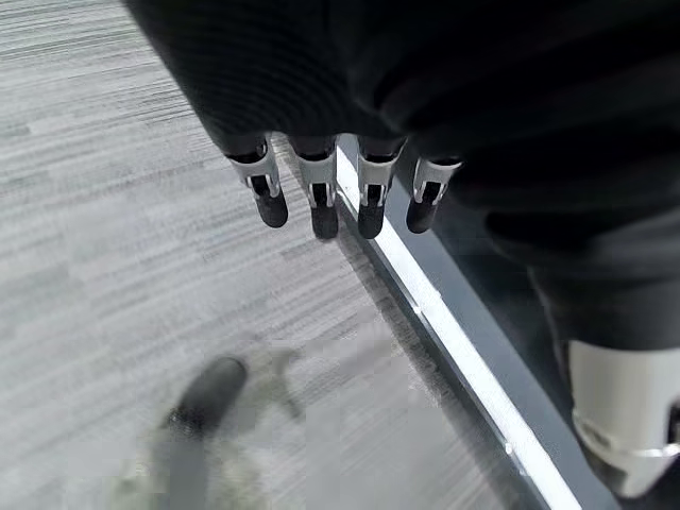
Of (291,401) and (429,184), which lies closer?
(429,184)

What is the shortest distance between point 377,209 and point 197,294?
440mm

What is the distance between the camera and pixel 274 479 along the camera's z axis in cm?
47.3

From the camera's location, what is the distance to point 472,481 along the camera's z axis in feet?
1.728

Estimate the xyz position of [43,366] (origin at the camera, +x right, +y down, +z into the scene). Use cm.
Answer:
(-41.4, 12.5, 45.2)

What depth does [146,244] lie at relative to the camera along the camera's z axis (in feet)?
1.747

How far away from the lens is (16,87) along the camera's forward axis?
1.842ft

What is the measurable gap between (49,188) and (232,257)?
29.6cm

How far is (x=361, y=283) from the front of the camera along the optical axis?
1.976ft

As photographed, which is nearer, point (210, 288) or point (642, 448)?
point (642, 448)

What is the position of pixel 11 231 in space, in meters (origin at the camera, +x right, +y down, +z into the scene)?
(-0.498, -0.064, 0.490)

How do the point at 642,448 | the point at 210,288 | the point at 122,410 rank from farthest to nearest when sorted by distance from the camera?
the point at 210,288, the point at 122,410, the point at 642,448

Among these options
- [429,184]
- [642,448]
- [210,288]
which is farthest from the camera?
[210,288]

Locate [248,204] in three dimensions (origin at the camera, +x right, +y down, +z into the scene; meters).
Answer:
(-0.179, -0.126, 0.601)

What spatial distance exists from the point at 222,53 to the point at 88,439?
55.5 centimetres

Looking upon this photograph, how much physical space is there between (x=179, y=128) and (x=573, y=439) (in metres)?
0.796

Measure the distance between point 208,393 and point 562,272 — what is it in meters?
0.519

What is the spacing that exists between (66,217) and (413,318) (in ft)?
1.876

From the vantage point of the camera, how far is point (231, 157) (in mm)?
109

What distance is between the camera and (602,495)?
0.419 meters

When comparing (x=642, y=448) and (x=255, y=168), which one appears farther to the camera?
(x=255, y=168)

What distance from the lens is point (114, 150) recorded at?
0.568 meters

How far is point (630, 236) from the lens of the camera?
0.054 m
